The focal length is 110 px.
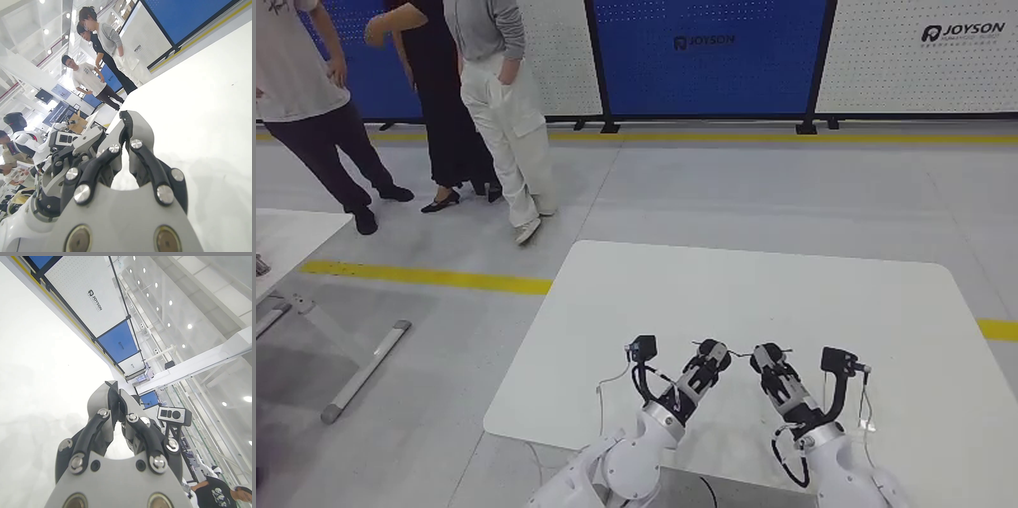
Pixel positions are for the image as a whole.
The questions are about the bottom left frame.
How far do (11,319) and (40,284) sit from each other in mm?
1743

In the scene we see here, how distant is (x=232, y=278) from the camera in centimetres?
251.6

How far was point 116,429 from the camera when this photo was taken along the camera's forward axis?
0.457 m

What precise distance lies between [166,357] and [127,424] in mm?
5223

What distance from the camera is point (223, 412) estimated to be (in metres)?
3.924

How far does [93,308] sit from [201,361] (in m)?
2.984

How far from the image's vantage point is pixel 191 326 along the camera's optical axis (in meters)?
3.847

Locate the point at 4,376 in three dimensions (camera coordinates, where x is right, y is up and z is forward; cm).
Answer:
(-18.7, 0.9, 14.9)

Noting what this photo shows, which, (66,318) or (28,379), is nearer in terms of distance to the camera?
(28,379)

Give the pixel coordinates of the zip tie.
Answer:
(119, 402)

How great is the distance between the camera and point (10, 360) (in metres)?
0.169

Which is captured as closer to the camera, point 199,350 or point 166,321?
point 199,350

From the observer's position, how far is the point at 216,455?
4.165 m

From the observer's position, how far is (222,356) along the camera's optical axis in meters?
2.900

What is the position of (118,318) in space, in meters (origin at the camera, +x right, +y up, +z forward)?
(-0.157, 1.202, 2.137)

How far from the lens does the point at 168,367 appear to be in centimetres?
391.6

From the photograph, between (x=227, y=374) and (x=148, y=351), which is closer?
(x=227, y=374)

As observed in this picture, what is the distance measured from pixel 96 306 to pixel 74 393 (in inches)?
79.31
